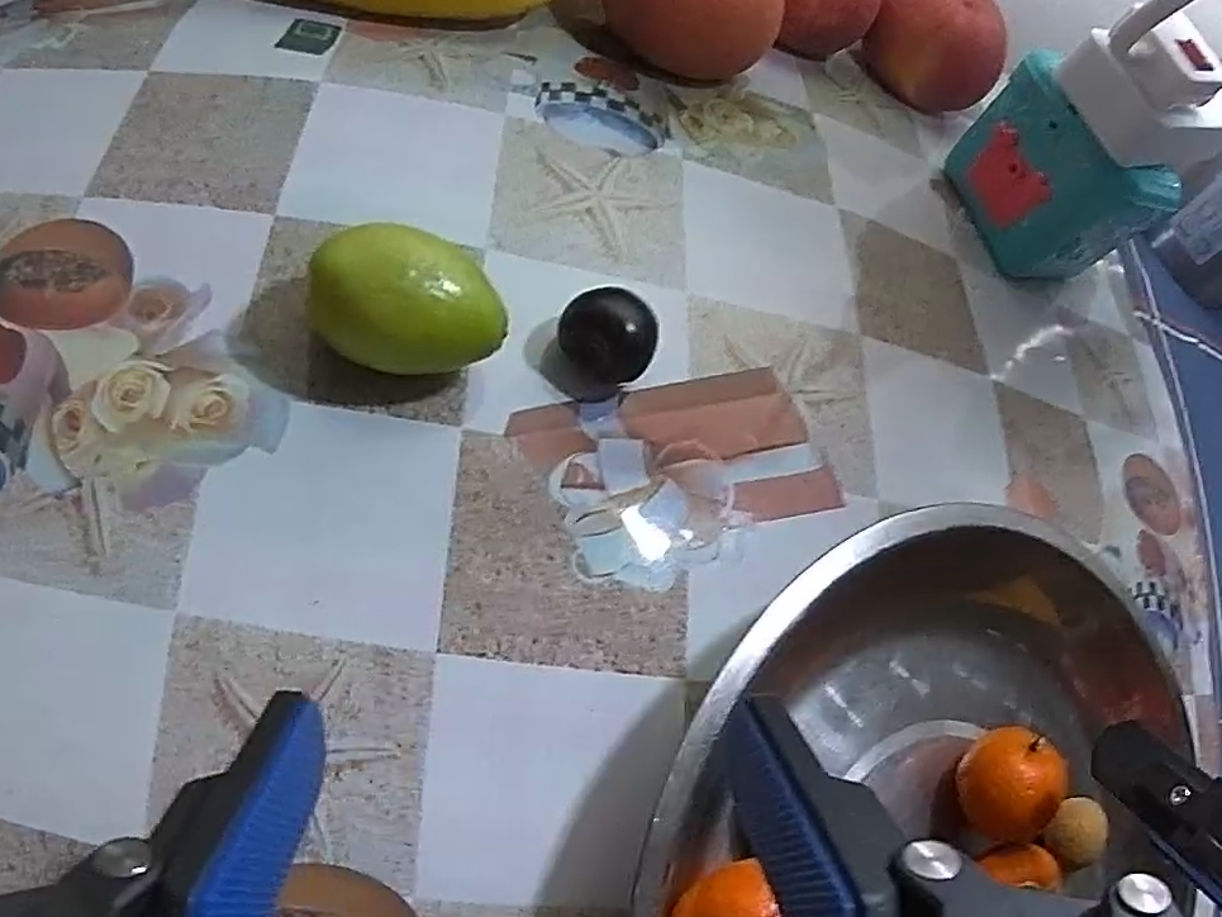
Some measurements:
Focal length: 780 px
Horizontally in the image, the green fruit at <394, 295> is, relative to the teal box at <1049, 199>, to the left.
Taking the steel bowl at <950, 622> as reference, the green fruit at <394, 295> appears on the left side in the photo.
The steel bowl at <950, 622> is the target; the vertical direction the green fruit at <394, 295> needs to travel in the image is down.
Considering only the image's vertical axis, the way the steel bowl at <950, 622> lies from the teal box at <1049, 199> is down.
